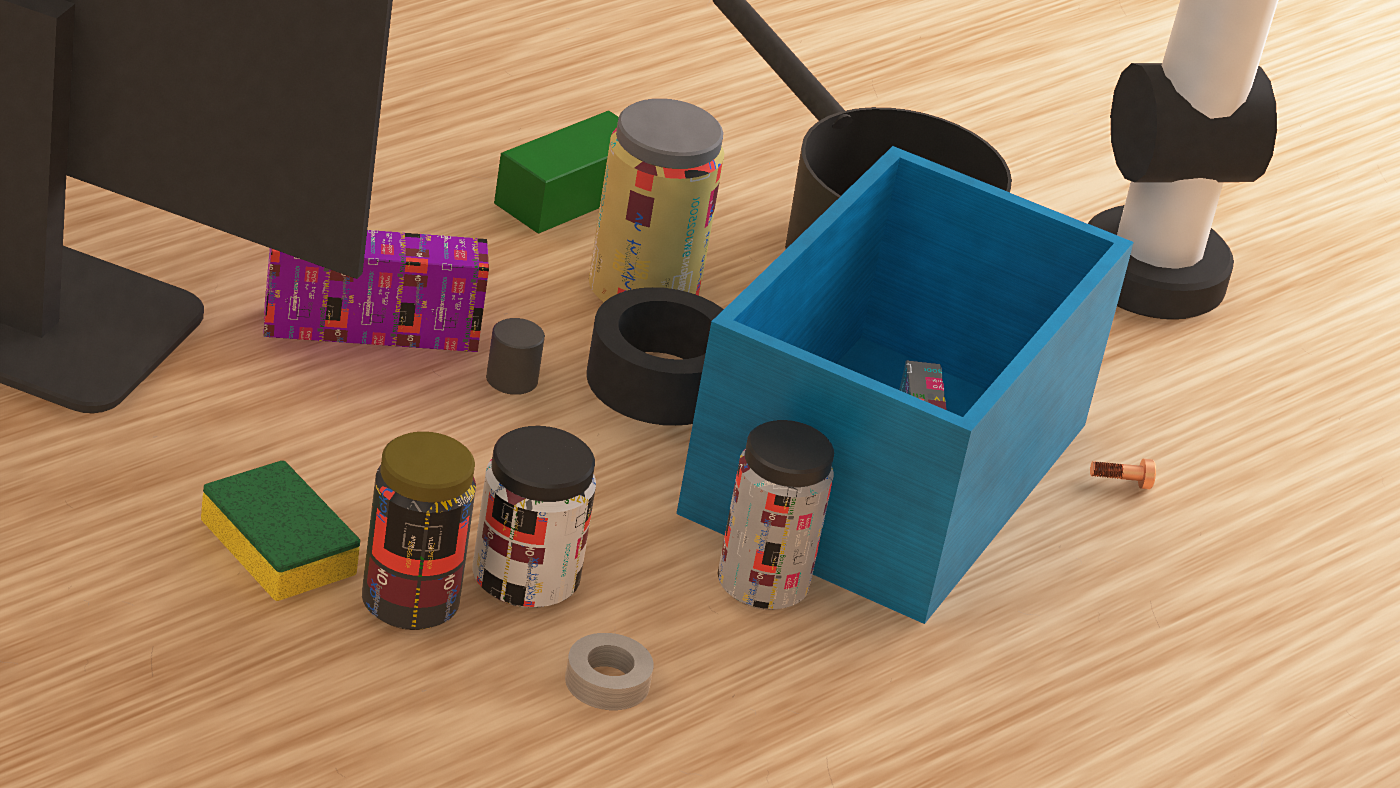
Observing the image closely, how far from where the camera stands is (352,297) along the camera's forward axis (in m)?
2.581

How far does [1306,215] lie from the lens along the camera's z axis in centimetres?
296.8

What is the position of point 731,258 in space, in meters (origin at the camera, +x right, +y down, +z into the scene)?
(0.025, -0.109, 2.779)

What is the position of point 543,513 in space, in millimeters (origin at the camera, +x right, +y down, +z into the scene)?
(-105, 80, 2329)

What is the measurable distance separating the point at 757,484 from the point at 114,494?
0.452 m

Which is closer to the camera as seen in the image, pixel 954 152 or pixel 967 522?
pixel 967 522

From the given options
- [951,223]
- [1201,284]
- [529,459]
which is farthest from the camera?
[1201,284]

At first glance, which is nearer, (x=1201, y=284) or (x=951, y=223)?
(x=951, y=223)

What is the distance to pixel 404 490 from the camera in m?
2.277

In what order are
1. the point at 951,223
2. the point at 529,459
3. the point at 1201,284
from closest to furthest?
the point at 529,459
the point at 951,223
the point at 1201,284

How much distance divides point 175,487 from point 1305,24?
1.310 meters

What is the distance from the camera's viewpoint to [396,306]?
258.9 centimetres

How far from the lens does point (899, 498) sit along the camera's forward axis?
2.393 metres

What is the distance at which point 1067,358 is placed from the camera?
2516mm

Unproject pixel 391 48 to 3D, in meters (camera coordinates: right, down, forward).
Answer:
(-0.264, -0.296, 2.966)

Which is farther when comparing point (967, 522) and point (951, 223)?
point (951, 223)

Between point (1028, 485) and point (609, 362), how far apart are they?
324mm

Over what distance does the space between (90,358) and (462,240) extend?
29.1cm

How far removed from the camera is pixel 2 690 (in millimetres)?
2237

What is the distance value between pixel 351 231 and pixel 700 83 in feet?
2.133

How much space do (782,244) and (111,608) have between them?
0.722 meters

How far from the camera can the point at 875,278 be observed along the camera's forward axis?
2.677m

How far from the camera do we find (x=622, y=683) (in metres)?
2.305
